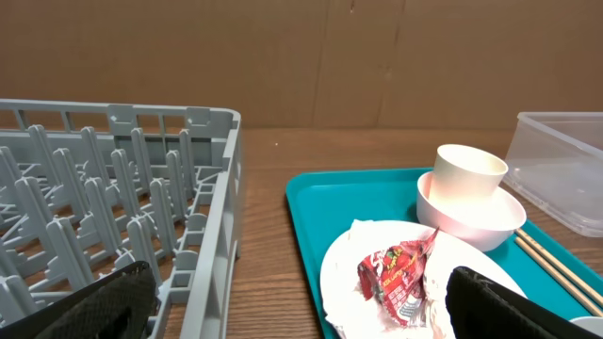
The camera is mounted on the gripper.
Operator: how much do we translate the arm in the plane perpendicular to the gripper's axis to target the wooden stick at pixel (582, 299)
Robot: 27.5 centimeters right, 17.3 centimeters down
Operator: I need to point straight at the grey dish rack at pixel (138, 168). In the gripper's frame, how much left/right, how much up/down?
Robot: 19.7 centimeters left, 8.8 centimeters down
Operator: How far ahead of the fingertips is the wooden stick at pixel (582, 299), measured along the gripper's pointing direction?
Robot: ~14.1 centimeters
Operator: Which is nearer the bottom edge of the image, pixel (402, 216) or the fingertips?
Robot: the fingertips
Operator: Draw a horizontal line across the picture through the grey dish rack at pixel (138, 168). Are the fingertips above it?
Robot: no
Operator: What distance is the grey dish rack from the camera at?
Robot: ~36.9 centimeters
